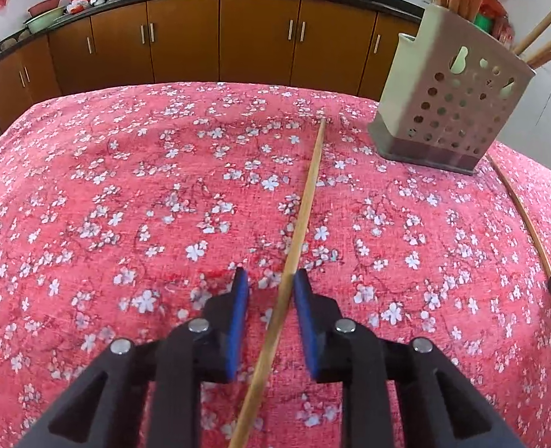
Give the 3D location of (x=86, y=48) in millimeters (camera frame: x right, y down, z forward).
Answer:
(-1079, -994, 907)

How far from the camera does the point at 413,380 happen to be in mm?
57

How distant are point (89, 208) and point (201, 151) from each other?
3.71 inches

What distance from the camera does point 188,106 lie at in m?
0.229

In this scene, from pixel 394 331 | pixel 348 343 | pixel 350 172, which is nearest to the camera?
pixel 348 343

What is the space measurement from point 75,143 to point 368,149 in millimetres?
276

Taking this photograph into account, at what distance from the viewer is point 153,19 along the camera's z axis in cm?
87.1

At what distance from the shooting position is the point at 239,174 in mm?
174

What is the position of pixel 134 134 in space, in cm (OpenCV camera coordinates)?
(-12.4, -7.8, 19.3)

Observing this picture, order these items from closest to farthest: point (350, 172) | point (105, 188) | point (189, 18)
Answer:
point (105, 188) → point (350, 172) → point (189, 18)

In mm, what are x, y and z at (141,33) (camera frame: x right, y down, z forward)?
(-684, -973, 920)

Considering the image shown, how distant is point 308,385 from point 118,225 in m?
0.139

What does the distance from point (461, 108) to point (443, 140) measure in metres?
0.037

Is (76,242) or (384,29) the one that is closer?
(76,242)

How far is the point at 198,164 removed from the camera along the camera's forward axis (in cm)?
17.8

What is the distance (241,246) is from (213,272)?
22 mm

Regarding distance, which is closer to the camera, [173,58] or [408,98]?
[408,98]

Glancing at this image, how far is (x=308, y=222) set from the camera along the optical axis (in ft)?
0.510

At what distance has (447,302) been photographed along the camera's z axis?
0.128 meters

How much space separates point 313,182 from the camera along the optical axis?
17.4 centimetres

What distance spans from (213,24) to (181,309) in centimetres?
131.5

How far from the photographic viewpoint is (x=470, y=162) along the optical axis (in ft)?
0.685
